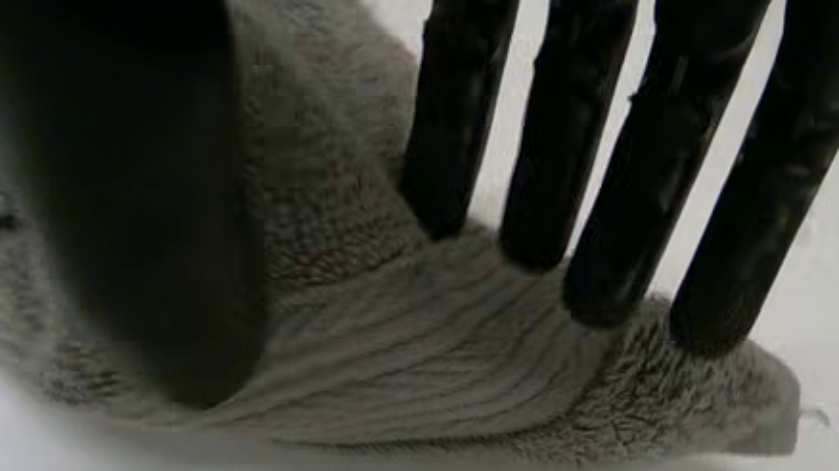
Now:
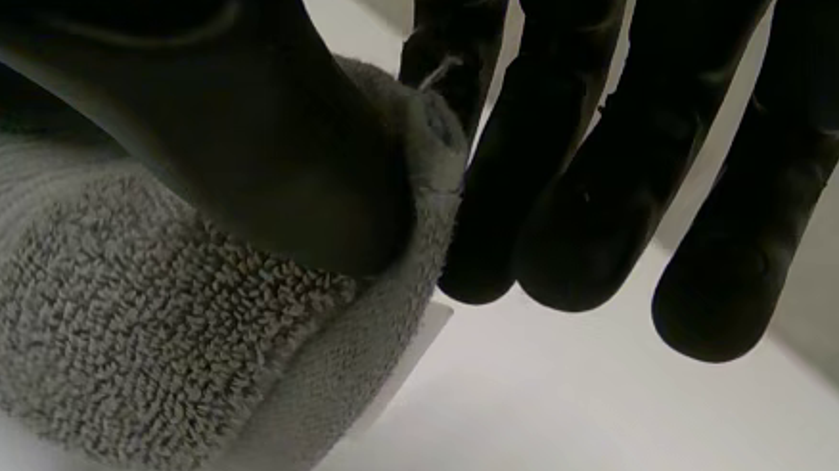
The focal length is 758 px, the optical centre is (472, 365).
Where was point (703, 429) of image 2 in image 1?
out of view
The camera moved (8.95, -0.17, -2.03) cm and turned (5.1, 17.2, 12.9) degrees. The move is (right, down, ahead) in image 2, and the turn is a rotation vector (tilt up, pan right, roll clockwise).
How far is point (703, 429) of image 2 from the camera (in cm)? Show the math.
Same point in image 1: out of view, so can't triangulate
Estimated depth ≈ 44.1 cm
